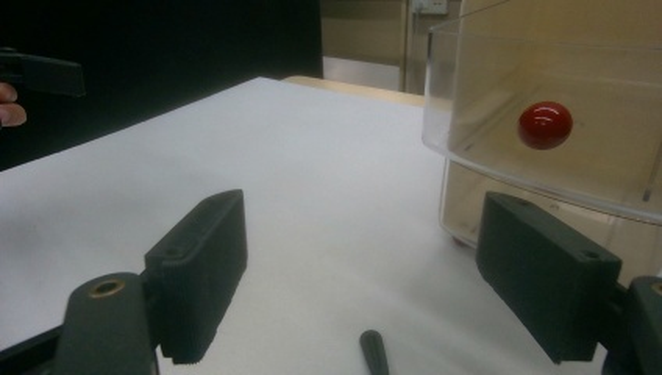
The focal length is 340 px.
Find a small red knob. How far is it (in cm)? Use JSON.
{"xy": [545, 119], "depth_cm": 11.9}
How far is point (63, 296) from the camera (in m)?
0.258
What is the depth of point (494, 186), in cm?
20.3
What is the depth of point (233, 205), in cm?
8.4
